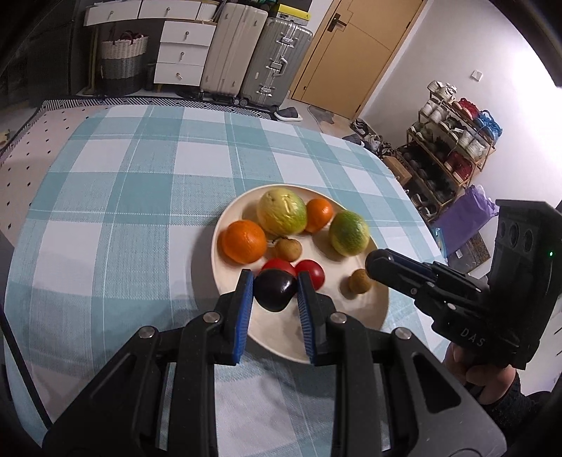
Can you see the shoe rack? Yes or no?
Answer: yes
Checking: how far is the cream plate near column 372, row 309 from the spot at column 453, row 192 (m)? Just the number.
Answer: 1.84
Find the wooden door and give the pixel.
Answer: column 355, row 53
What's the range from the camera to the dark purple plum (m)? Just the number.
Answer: 0.12
